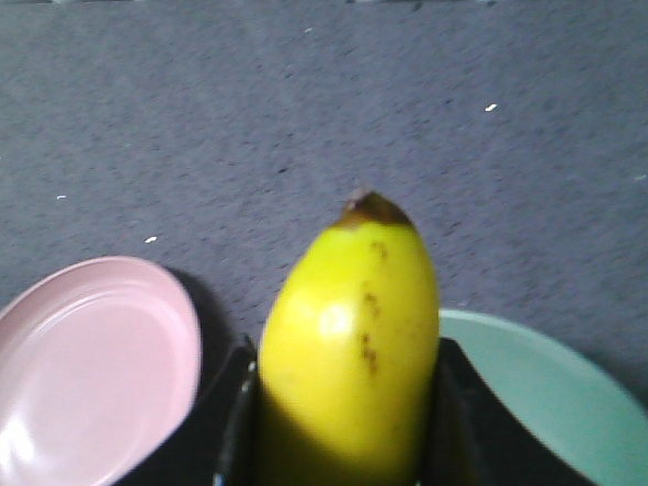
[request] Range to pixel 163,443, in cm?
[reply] The camera is 7.3 cm from pixel 163,443.
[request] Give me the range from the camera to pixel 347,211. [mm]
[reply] 99 mm, roughly.
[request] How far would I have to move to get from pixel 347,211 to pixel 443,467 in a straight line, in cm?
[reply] About 4.6 cm apart.
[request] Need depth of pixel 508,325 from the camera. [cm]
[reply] Somewhere near 22.7 cm.
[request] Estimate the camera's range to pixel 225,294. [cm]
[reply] Close to 39.2 cm.
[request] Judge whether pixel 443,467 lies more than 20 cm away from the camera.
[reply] nope
